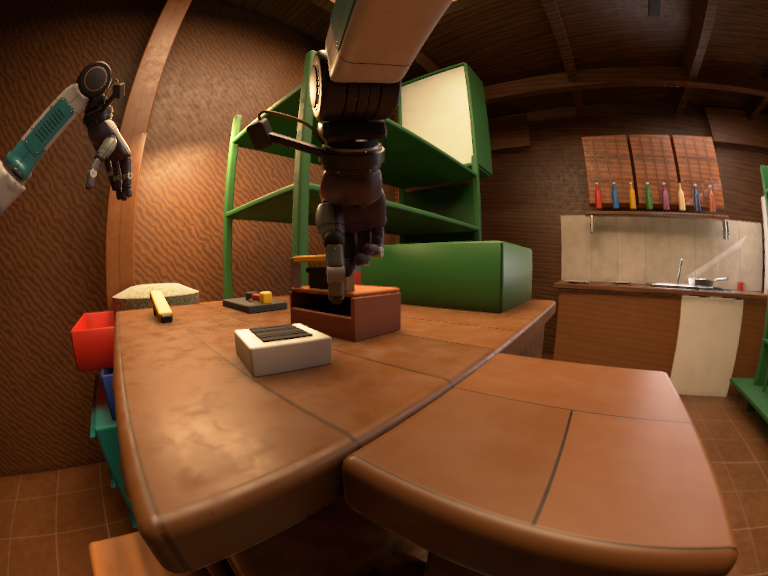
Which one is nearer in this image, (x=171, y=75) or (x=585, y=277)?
(x=171, y=75)

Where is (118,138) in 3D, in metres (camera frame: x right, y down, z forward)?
(-0.502, -0.282, 0.356)

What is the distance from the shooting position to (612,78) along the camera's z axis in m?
1.703

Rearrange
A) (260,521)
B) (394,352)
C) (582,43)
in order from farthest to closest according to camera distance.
(582,43) > (394,352) > (260,521)

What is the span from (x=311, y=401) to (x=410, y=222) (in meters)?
1.444

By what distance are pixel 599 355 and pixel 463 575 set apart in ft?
8.883

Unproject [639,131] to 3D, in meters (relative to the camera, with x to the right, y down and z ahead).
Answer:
(2.969, -1.819, 2.237)

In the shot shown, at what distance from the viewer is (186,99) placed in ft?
4.244

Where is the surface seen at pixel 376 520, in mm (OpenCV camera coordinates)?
(-5, 146, 149)

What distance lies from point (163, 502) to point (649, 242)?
3.465m

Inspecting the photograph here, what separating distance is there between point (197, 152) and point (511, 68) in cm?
290.7

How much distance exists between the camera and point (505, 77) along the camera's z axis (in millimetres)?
2446

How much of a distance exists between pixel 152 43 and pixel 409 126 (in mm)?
1977

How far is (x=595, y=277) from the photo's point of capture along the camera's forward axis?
2544mm

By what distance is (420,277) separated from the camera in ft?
2.757

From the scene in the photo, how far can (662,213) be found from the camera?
1.841m

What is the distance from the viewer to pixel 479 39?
1904mm

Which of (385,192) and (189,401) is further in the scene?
(385,192)

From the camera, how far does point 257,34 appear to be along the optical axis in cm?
154.2

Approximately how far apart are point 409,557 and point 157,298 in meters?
0.752

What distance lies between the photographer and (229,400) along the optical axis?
0.233 meters

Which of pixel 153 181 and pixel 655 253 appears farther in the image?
pixel 655 253

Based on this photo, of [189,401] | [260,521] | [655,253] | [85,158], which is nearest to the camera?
[260,521]
